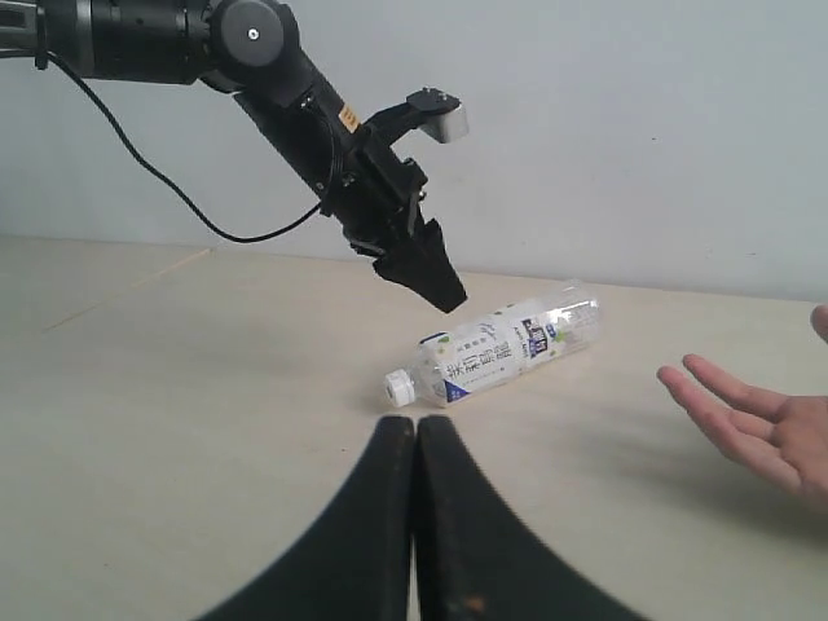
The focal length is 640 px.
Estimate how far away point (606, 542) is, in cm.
41.0
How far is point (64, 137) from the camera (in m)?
1.169
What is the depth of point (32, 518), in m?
0.524
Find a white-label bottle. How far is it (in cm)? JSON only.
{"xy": [479, 356], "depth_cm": 55.3}
